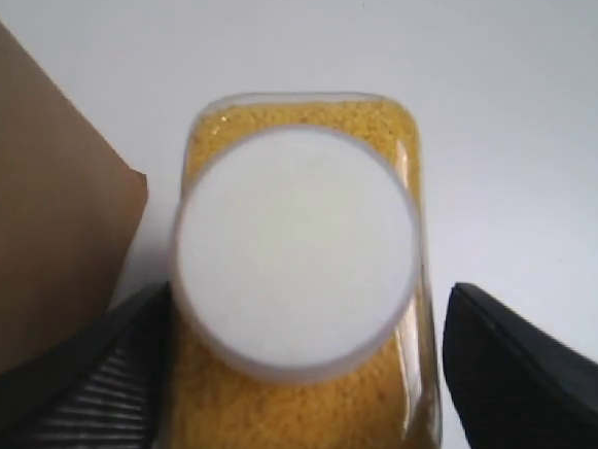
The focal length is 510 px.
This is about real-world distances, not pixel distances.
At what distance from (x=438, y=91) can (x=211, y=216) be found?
0.206 metres

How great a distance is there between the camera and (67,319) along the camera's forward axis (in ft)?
0.567

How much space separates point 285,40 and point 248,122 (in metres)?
0.175

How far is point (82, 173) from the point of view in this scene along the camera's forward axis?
0.157 meters

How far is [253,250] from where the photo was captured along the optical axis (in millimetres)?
77

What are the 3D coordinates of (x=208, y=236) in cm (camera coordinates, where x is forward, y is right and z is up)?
(7.7, -1.4, -0.2)

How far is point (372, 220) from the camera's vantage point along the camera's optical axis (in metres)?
0.078

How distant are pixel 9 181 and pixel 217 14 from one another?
0.605ft

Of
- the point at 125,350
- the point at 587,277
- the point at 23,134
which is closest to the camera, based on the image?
the point at 125,350

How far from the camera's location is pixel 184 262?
76mm

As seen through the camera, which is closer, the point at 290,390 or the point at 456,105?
the point at 290,390

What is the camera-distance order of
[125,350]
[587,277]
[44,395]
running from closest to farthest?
[44,395]
[125,350]
[587,277]

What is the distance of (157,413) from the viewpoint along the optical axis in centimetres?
10.9

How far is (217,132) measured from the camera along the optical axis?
10.6 cm

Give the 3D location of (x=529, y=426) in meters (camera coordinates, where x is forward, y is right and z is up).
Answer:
(0.082, 0.036, -0.032)

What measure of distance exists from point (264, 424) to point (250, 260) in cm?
3.5

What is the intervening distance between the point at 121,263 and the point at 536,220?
18.7 centimetres

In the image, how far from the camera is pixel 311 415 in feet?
0.309

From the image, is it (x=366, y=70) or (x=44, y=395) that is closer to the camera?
(x=44, y=395)

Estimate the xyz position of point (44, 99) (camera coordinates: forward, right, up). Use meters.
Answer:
(0.127, -0.063, 0.031)

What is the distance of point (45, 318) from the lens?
0.507ft

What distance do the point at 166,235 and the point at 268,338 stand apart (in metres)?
0.172
